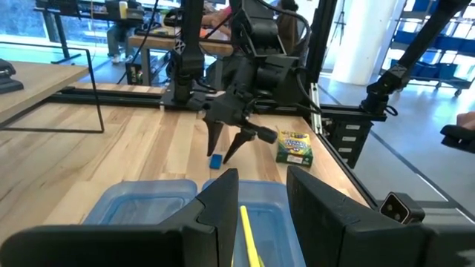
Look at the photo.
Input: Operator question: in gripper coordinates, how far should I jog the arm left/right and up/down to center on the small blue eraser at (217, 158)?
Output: Move the gripper 58 mm left and 154 mm down.
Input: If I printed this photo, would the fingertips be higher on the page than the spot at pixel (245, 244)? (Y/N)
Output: Y.
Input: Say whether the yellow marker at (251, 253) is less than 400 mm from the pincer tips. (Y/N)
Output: Y
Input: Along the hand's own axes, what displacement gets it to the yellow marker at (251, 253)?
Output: Measured from the fingertips in the tool frame, the yellow marker at (251, 253) lies 4 mm right, 187 mm down and 137 mm forward.
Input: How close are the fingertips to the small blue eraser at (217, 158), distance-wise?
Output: It's 385 mm.
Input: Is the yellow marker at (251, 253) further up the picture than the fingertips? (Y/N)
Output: N.
